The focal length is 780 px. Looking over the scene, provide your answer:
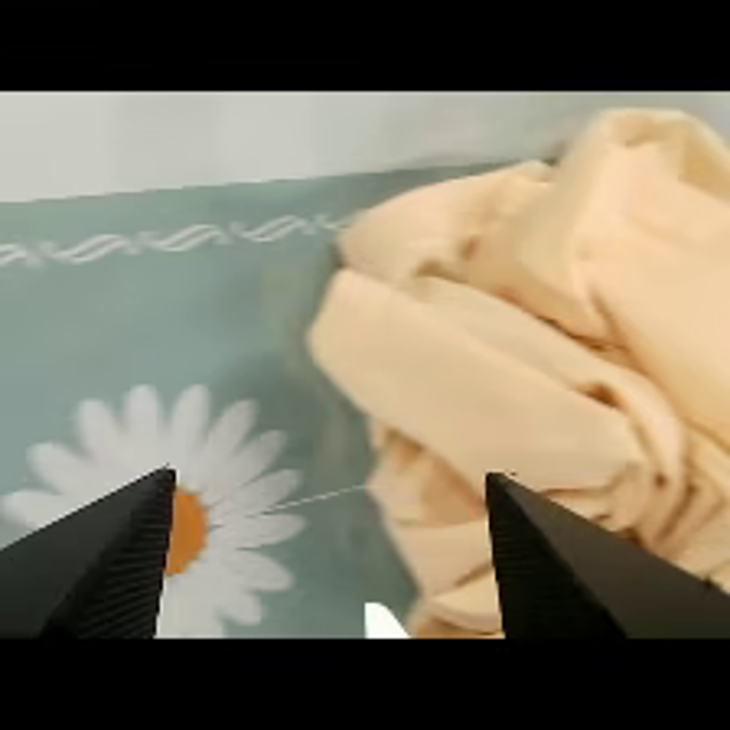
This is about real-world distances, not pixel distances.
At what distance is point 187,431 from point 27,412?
5.9cm

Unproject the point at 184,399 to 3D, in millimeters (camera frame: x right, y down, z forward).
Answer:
(-61, 9, 307)

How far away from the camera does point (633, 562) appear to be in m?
0.087

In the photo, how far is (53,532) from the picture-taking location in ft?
0.305

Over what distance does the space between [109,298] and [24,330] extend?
0.032 m

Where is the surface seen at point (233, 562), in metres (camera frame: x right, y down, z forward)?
(-0.044, 0.077, 0.325)

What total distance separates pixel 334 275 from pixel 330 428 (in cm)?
6.5

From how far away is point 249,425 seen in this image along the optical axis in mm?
319

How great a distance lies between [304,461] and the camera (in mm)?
331

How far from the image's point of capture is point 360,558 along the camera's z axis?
349 millimetres

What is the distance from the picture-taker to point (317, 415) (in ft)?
1.083

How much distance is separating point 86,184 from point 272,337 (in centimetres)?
9.1

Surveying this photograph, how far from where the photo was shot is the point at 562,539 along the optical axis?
0.092 metres

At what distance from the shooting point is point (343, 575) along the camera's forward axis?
34.6 cm

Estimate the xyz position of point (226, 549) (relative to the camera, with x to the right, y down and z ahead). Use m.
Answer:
(-0.047, 0.071, 0.323)

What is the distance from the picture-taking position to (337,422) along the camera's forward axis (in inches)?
13.16

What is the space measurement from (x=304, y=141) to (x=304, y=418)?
11.2 centimetres

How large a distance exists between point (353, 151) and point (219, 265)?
0.236ft
